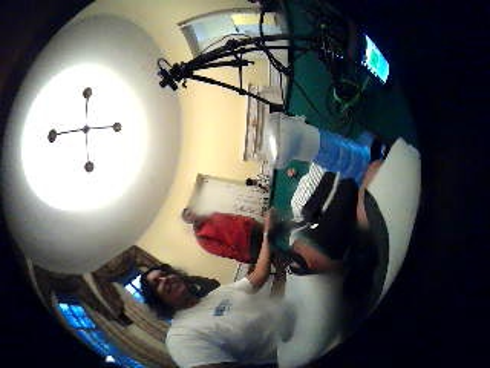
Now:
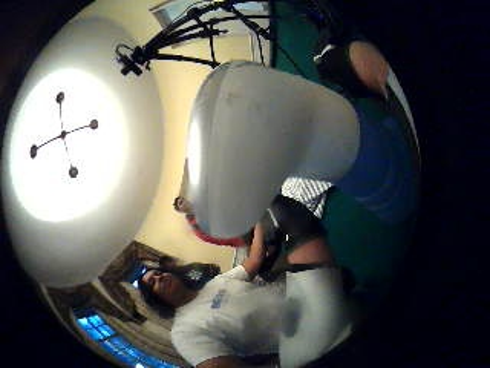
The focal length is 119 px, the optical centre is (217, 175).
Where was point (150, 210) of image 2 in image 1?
[156, 218]
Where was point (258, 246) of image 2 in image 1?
[265, 259]
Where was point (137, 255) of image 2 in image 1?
[134, 259]
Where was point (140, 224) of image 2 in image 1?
[143, 230]
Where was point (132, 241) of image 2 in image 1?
[132, 245]
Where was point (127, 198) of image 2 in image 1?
[136, 202]
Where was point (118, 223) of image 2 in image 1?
[123, 224]
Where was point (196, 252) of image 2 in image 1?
[195, 265]
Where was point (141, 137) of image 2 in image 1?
[159, 146]
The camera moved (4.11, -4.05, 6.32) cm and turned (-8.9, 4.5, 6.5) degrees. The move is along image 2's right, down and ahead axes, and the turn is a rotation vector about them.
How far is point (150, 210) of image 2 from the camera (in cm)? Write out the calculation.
Match in image 1: (156, 218)
Lens distortion: too large to triangulate
Depth by eye: about 315.9 cm
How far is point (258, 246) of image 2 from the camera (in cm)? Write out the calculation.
Match in image 1: (265, 259)
Lens distortion: too large to triangulate
Depth by eye: about 57.3 cm
